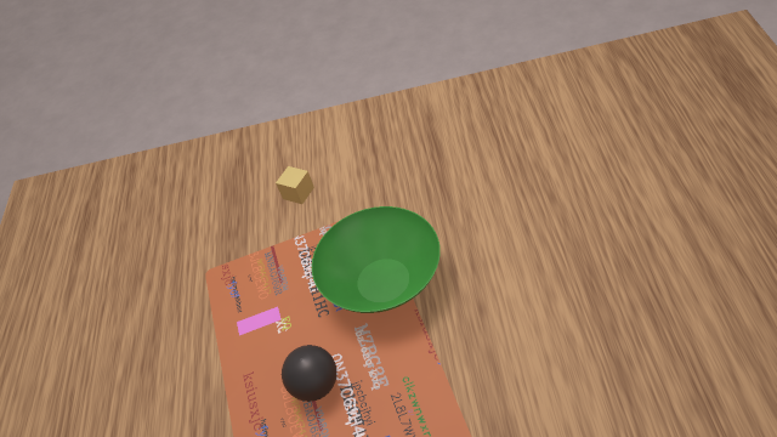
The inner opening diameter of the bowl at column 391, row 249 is 0.128 m.
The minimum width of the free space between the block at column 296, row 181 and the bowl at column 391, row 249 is 0.095 m.
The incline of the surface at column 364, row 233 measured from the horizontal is 47°.
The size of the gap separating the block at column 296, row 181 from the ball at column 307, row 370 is 0.214 m.
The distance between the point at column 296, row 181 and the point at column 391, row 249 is 0.149 m.
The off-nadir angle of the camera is 42°.
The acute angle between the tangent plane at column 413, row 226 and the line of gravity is 36°.
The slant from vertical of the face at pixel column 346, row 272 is 48°.
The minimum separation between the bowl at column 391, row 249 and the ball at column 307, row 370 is 0.041 m.
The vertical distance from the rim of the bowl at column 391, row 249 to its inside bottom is 0.042 m.
